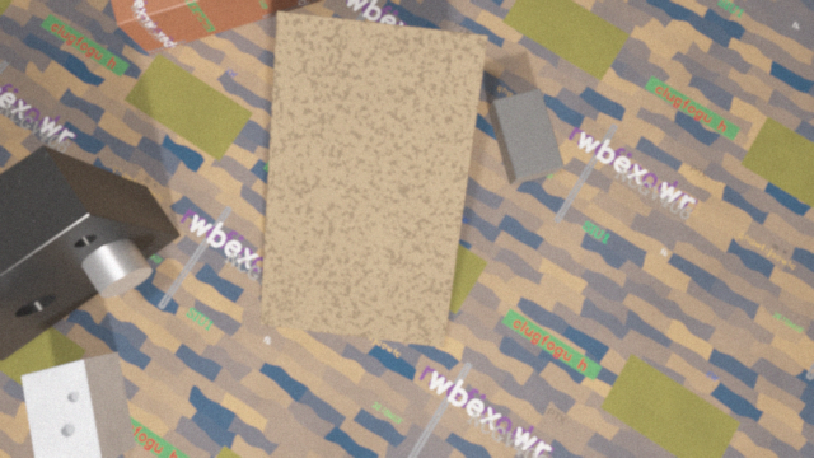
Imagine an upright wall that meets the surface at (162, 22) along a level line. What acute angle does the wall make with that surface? 0 degrees
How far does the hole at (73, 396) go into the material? 0.4 cm
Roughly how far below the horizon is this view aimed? 83 degrees
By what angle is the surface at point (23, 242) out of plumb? 90 degrees
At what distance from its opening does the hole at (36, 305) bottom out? 0.6 cm
